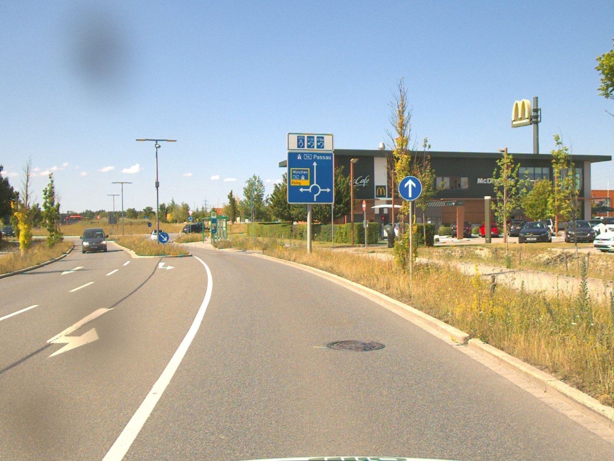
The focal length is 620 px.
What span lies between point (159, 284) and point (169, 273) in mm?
4560

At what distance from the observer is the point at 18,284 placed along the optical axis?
19474mm

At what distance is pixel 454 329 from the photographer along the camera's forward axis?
8.87 metres

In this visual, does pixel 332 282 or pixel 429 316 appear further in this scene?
pixel 332 282

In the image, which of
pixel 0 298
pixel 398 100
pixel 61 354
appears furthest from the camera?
pixel 398 100

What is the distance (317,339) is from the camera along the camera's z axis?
27.9 feet

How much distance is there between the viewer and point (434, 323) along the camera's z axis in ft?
32.1

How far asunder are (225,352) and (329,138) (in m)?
25.8

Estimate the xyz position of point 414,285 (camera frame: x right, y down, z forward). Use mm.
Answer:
(2309, 1116, 13221)

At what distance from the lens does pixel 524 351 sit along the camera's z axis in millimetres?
6977

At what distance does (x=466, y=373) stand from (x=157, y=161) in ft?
119

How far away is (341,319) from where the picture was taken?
34.8 feet

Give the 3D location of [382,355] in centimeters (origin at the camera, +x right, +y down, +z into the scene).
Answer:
(92, 145, 757)

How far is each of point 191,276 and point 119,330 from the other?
10710 millimetres

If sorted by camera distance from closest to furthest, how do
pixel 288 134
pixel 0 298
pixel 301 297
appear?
pixel 301 297 < pixel 0 298 < pixel 288 134

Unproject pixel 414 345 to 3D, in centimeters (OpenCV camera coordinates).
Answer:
(141, 144, 808)

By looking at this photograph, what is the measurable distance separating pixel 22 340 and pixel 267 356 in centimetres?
383

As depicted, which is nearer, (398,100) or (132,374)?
(132,374)

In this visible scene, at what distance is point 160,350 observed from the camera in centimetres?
795

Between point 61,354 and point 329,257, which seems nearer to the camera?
point 61,354

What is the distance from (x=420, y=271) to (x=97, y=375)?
1081 cm

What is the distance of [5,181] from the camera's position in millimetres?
68026

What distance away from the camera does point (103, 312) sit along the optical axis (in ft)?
38.5
